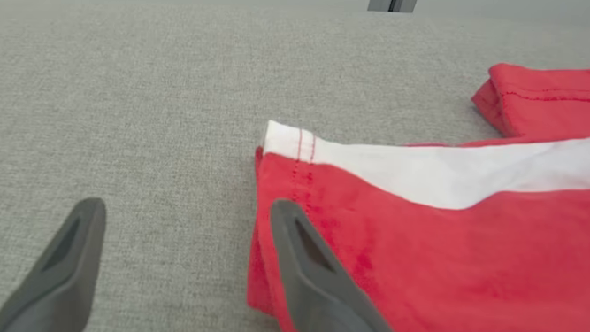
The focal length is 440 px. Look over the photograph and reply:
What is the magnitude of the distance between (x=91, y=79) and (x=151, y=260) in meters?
0.135

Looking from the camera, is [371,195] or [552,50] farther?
[552,50]

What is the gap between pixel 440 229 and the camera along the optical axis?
5.91 inches

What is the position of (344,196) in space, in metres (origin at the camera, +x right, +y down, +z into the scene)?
(0.016, 0.010, 0.151)

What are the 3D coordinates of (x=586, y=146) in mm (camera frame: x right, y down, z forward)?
(101, -7, 173)

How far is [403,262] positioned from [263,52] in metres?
0.179

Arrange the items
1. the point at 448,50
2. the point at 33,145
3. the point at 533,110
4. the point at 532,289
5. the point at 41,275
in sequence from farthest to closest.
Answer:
the point at 448,50 > the point at 533,110 > the point at 33,145 > the point at 532,289 > the point at 41,275

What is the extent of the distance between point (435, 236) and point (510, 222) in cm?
2.6

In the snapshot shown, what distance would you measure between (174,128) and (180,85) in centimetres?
4.1

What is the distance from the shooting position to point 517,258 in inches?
5.64

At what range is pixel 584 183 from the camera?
0.165 meters

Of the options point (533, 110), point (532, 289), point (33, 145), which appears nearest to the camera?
point (532, 289)

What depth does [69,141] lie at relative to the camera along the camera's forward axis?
7.42 inches

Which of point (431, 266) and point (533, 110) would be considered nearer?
point (431, 266)

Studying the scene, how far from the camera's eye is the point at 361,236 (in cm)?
13.8

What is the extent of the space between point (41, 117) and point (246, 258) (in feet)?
0.433

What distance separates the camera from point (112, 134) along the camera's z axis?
0.196 metres

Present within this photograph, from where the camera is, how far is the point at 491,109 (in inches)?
9.15

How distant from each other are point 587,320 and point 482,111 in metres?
0.132

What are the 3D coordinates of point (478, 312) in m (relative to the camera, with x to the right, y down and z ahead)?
(0.047, 0.038, 0.122)

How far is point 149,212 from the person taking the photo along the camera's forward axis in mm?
164

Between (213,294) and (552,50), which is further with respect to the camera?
(552,50)

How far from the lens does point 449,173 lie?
0.174 m
